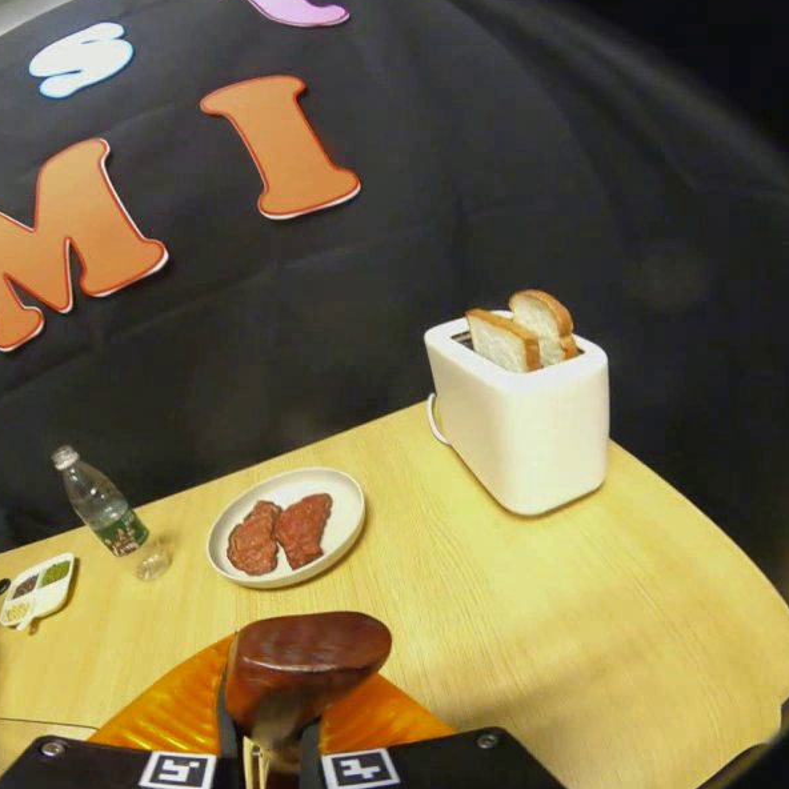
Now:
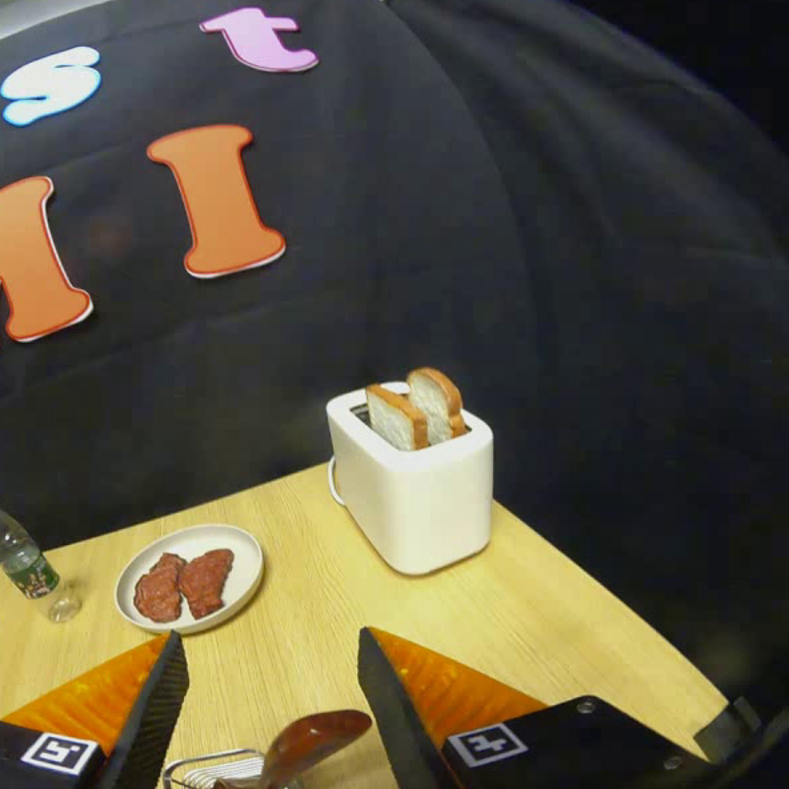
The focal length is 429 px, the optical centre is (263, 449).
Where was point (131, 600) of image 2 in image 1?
[224, 552]
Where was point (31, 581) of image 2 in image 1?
[118, 537]
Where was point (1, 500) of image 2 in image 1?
[87, 455]
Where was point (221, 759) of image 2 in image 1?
hidden
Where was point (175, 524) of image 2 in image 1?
[269, 471]
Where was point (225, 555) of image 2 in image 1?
[324, 499]
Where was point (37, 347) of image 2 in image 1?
[115, 300]
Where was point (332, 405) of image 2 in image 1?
[431, 335]
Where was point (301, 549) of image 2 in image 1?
[404, 492]
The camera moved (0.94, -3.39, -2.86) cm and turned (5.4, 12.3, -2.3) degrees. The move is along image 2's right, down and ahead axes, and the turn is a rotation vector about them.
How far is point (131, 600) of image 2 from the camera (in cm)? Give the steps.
Match in image 1: (224, 552)
Lens distortion: too large to triangulate
Estimated depth ≈ 50.0 cm
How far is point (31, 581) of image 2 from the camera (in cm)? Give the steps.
Match in image 1: (118, 537)
Lens distortion: too large to triangulate
Estimated depth ≈ 46.5 cm
